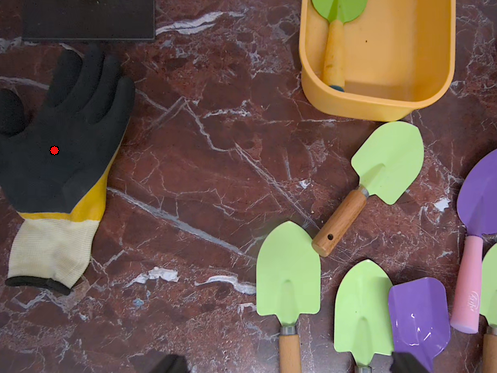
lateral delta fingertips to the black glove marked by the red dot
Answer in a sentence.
That's 22.8 cm left.
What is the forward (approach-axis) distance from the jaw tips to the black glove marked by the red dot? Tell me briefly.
20.3 cm from the fingertips.
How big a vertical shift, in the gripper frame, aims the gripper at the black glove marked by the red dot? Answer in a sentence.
Go 1.7 cm up.
